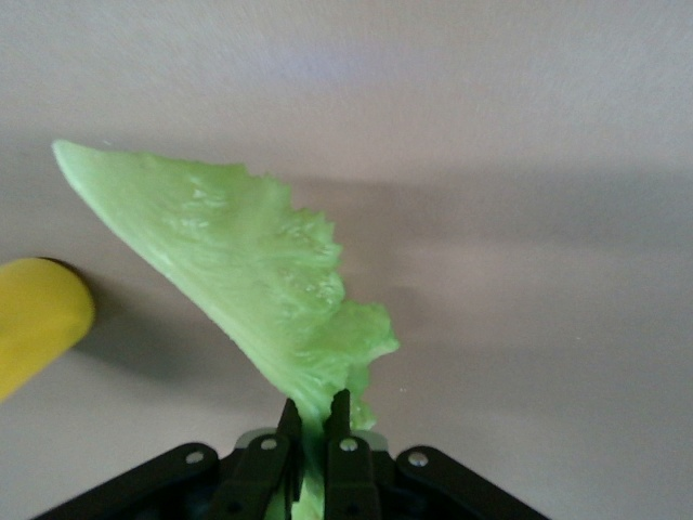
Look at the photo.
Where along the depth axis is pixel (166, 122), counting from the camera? Roughly 16.8cm from the viewpoint.
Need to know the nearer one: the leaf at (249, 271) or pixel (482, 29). The leaf at (249, 271) is in front.
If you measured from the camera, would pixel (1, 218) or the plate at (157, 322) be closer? I can't answer that: there isn't a plate in the photo.
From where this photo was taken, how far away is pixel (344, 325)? I'd estimate 13.5cm.
